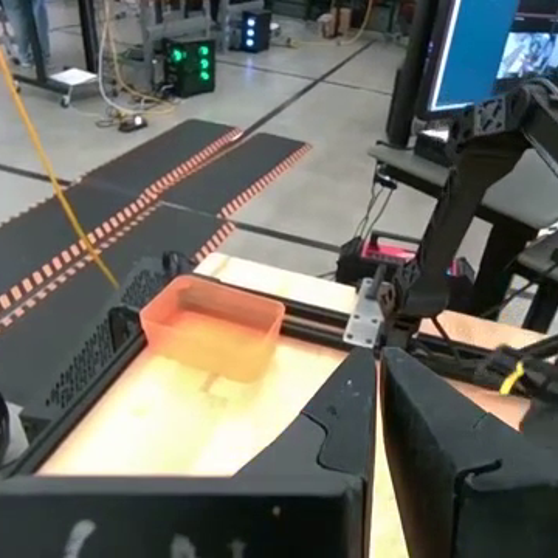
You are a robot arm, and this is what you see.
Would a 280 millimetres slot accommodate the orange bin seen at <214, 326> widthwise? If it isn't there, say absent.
yes
